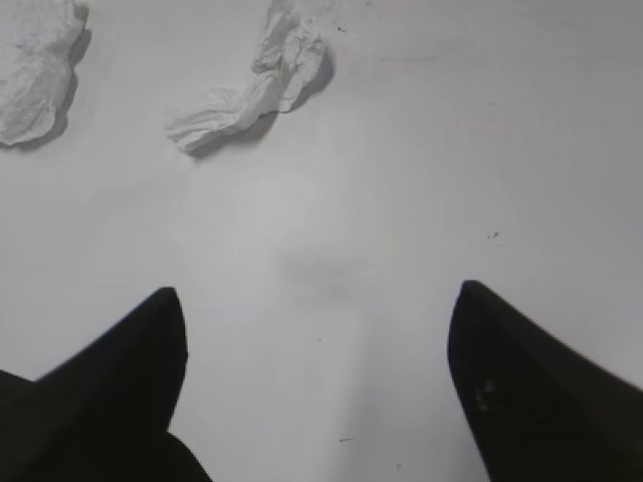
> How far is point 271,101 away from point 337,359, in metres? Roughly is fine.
0.16 metres
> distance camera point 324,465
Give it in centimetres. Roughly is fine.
28 centimetres
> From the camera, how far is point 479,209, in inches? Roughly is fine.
12 inches
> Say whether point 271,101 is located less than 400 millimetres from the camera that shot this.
yes
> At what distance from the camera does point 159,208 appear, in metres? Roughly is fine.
0.31 metres
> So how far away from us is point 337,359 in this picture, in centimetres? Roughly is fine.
29 centimetres
